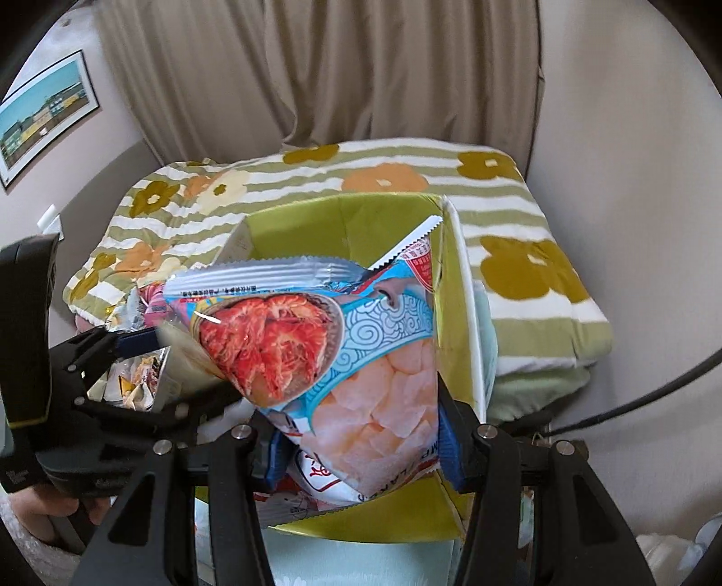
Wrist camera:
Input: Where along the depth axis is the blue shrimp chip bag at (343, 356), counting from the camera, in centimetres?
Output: About 8.1 cm from the camera.
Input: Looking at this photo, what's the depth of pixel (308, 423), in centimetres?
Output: Pixel (308, 423) sits about 7.8 cm away.
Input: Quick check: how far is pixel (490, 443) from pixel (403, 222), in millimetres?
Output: I get 276 mm.
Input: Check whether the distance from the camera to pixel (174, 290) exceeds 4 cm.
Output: Yep.
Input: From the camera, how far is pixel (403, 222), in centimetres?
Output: The camera is 30.8 cm from pixel (403, 222).
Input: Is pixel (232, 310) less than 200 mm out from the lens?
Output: Yep.
